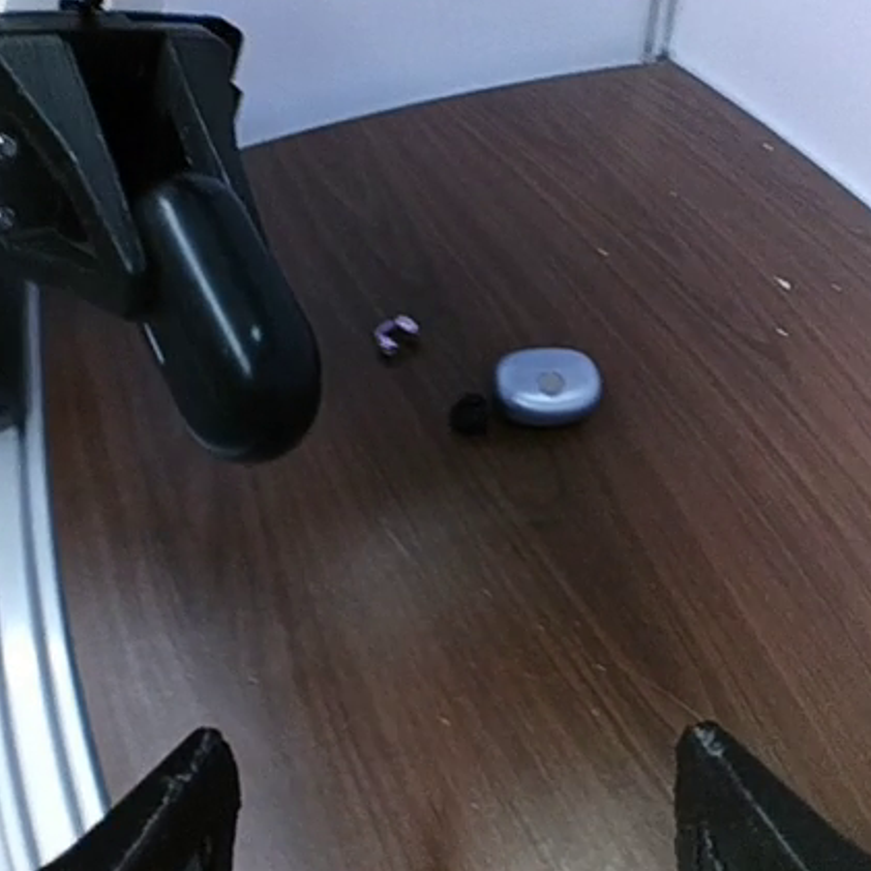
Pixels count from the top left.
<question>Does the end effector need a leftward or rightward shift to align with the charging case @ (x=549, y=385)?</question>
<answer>right</answer>
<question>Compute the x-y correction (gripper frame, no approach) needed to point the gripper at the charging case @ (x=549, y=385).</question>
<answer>right: 5.6 cm; down: 6.5 cm</answer>
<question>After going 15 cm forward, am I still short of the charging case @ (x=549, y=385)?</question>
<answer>yes</answer>
